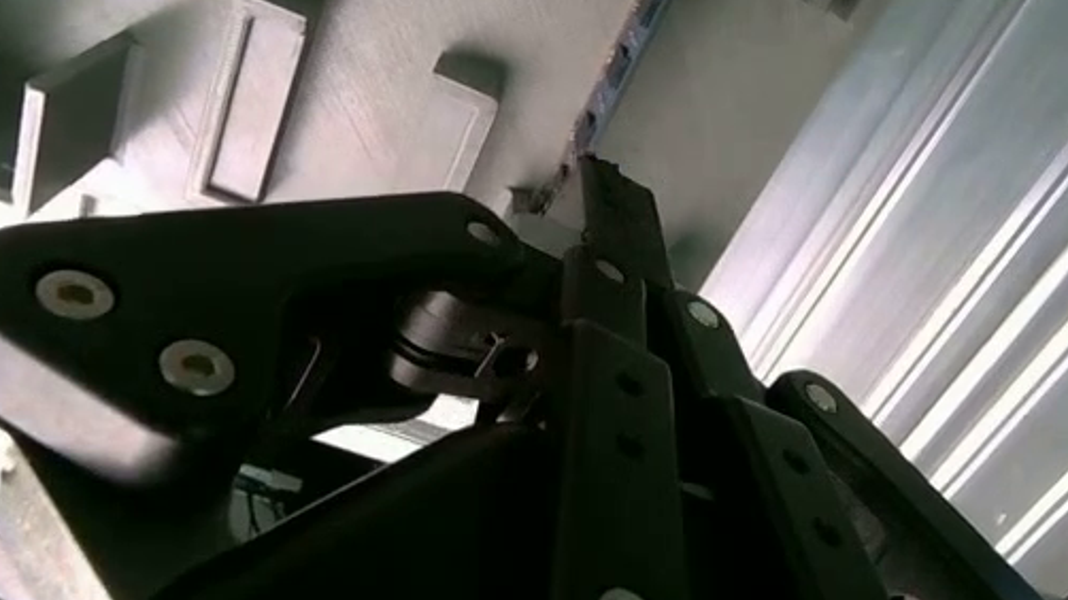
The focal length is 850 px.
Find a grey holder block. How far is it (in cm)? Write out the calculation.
Position in the image: (275, 11)
Opposite edges: (216, 81), (292, 100)
Size in the image = sqrt((292 - 216)**2 + (100 - 81)**2) = 78 px
Real size ~ 1.8 cm
Distance from the camera = focal length * real size / size in the image = 850 * 1.8 / 78 = 19.6 cm
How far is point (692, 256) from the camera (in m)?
0.233
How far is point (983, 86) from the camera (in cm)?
21.2
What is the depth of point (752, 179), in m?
0.221
